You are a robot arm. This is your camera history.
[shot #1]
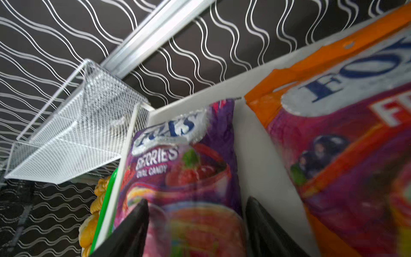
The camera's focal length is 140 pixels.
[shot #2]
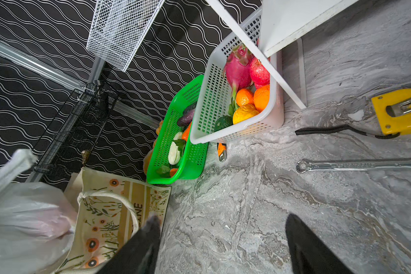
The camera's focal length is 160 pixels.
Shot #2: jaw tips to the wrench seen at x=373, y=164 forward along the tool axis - 12.4 cm.
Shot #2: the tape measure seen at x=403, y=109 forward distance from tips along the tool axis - 13.9 cm.
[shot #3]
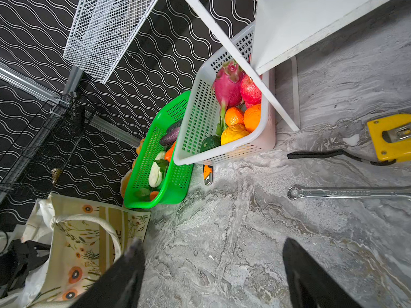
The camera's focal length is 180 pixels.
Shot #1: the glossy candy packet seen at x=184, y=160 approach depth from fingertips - 1.8 cm.
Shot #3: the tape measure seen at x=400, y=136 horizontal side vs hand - Right.
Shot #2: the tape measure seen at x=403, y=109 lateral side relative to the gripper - Right.
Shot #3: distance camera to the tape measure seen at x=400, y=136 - 22.3 cm.
